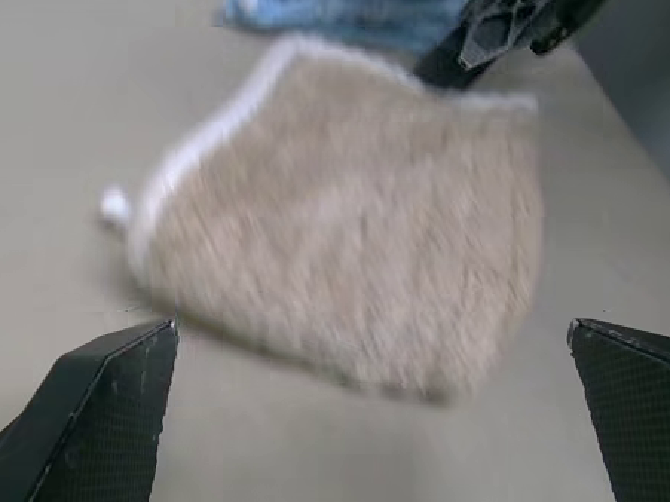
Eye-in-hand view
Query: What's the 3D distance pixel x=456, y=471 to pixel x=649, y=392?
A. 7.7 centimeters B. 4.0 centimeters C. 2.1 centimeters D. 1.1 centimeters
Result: A.
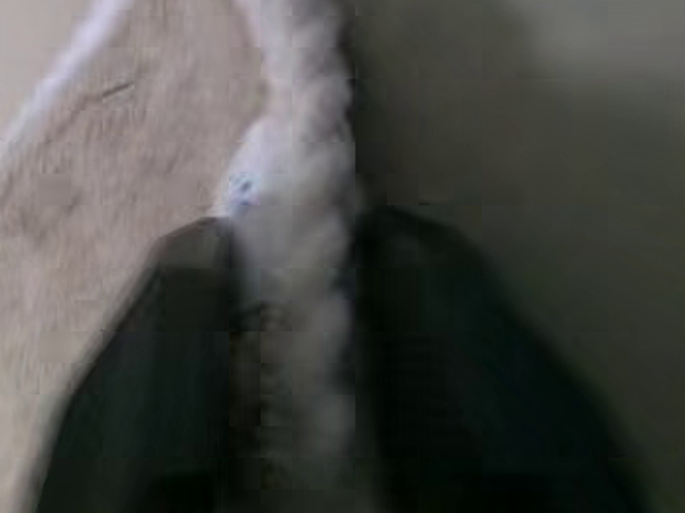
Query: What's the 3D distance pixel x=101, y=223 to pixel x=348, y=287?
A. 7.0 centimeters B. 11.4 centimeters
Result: A.
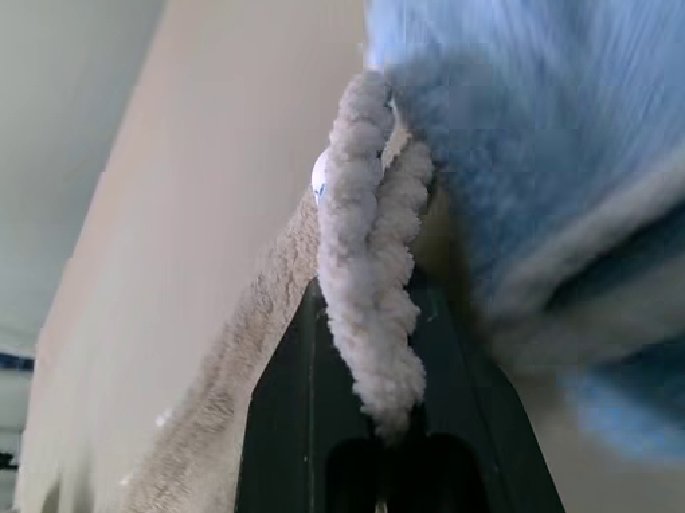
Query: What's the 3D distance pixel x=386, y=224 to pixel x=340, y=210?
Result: 0.7 centimeters.
